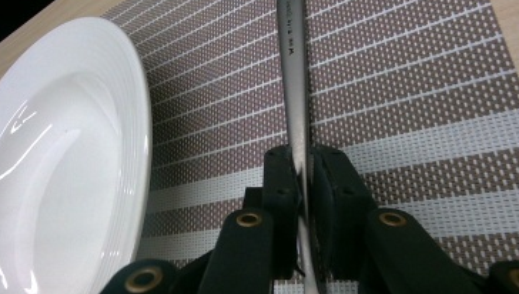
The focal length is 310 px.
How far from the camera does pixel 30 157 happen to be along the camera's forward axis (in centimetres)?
21.5

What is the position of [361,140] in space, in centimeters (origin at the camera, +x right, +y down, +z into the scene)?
(3.6, -0.2, 10.8)

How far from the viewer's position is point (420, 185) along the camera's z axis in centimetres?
9.4

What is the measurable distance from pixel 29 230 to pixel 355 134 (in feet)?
0.684

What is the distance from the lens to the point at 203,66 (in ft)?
0.542

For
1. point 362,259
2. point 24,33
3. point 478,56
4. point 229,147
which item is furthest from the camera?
point 24,33

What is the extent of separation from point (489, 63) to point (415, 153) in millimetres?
35

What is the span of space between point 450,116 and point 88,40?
175mm

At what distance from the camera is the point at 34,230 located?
196 millimetres

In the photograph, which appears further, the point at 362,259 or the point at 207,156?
the point at 207,156

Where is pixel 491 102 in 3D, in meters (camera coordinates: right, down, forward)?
(0.070, -0.014, 0.089)

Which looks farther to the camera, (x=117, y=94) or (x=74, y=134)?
(x=74, y=134)

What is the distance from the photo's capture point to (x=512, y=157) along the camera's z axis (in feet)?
0.273

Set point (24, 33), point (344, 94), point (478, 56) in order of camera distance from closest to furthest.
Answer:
1. point (478, 56)
2. point (344, 94)
3. point (24, 33)

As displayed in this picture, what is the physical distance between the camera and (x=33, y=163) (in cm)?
21.5

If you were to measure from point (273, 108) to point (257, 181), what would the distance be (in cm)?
3.2

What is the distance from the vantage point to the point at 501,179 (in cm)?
8.3

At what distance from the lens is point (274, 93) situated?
0.442ft

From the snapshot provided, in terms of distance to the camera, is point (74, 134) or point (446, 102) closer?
point (446, 102)

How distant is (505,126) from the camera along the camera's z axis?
0.282 feet

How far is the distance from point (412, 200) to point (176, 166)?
4.26 inches

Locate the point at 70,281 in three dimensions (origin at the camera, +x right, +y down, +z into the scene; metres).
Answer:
(-0.098, 0.070, 0.163)
